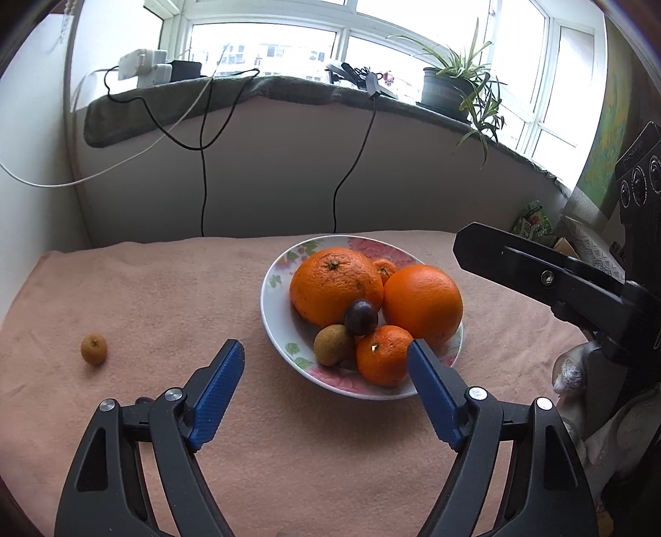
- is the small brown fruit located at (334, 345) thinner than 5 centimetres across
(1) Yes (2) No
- 1
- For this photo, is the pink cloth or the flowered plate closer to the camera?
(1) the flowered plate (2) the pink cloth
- 2
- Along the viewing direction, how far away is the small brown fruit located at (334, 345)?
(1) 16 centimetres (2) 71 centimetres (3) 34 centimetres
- 1
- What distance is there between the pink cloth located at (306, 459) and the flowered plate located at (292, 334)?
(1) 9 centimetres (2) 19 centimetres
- 1
